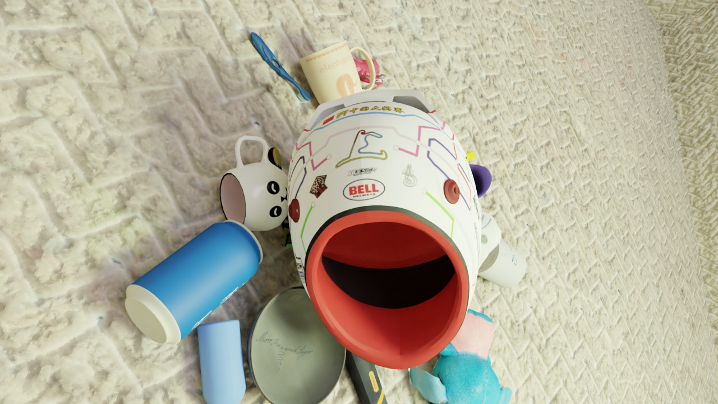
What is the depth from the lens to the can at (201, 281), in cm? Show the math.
Opposite edges: (136, 326), (255, 237)
True span parallel to the image plane ≈ 16.8 cm
Apparent span = sqrt((255 - 136)^2 + (326 - 237)^2) = 149 px
Focal length ≈ 510 px
Depth = focal length * true span / apparent span = 510 * 16.8 / 149 = 57.5 cm
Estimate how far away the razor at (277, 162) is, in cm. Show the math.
Opposite edges: (273, 147), (288, 246)
True span parallel to the image plane ≈ 14.2 cm
Apparent span = sqrt((288 - 273)^2 + (246 - 147)^2) = 100 px
Depth = focal length * true span / apparent span = 510 * 14.2 / 100 = 72.4 cm
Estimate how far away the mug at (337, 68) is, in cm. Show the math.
Opposite edges: (308, 84), (372, 59)
True span parallel to the image plane ≈ 11.0 cm
Apparent span = sqrt((372 - 308)^2 + (84 - 59)^2) = 69 px
Depth = focal length * true span / apparent span = 510 * 11.0 / 69 = 81.3 cm
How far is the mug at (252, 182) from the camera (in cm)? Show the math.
Opposite edges: (253, 136), (253, 231)
True span parallel to the image plane ≈ 12.2 cm
Apparent span = 231 - 136 = 95 px
Depth = focal length * true span / apparent span = 510 * 12.2 / 95 = 65.5 cm
